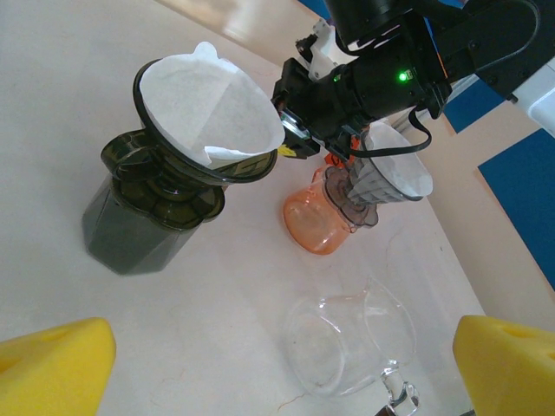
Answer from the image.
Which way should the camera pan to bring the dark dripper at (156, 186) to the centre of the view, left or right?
Left.

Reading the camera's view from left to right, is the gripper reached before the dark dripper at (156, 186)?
No.

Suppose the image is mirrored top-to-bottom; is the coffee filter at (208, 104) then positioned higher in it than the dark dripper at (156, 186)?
No.

